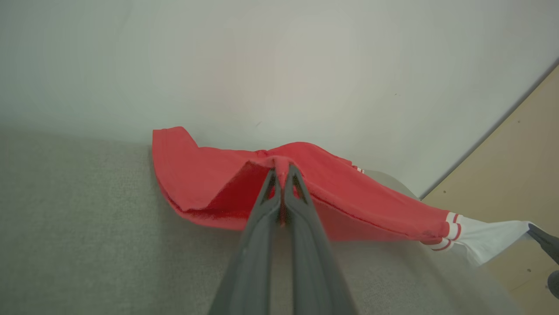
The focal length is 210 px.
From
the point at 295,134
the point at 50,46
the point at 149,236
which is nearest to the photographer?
the point at 149,236

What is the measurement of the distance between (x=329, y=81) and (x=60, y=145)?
49.5cm

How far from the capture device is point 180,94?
38.2 cm

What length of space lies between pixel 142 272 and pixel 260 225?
0.166 metres

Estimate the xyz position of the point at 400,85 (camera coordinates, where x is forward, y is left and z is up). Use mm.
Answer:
(575, -338, 225)

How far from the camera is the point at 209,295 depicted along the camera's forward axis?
18.1 centimetres

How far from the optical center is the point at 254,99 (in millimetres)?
449

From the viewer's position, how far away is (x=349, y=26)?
431 mm

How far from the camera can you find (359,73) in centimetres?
51.0

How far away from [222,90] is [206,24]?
112 mm

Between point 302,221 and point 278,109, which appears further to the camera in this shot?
point 278,109

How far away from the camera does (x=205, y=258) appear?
0.689 ft

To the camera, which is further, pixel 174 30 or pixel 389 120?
pixel 389 120

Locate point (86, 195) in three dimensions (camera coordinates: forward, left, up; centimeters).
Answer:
(20.9, 19.9, -2.9)

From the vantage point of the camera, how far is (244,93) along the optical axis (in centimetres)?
43.2

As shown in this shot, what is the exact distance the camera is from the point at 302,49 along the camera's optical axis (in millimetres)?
426

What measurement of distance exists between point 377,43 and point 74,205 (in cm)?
60.5

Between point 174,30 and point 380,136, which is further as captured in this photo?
point 380,136

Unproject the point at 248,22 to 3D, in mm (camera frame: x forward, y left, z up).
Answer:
(359, 53, 251)

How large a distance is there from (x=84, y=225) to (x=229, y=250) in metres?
0.137

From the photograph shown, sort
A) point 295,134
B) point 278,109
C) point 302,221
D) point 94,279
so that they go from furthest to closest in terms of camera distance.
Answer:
point 295,134 > point 278,109 > point 94,279 > point 302,221

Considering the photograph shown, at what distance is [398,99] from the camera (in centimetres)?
60.6

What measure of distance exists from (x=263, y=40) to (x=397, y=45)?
332mm
